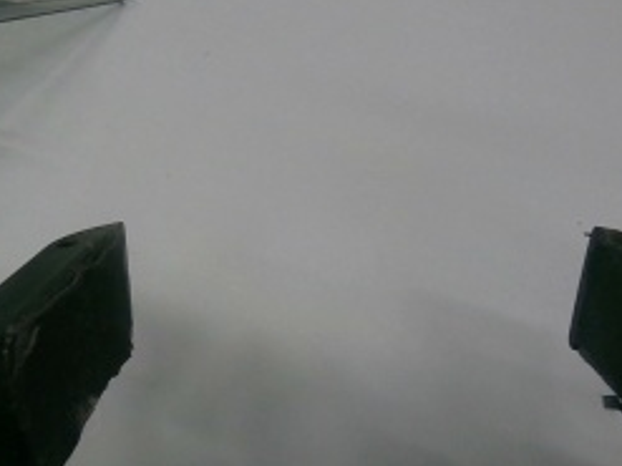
Estimate the camera's range to the spot at pixel (331,112). Use centimeters. 20.2cm
Need depth of the spot at pixel (122,195) from the camera. Use centimeters. 16.3cm
For this image, determine the depth of the spot at pixel (459,69). Use centimeters. 23.2cm
how far apart the spot at pixel (509,442) and the spot at pixel (409,442)
Use centimeters. 2.3cm
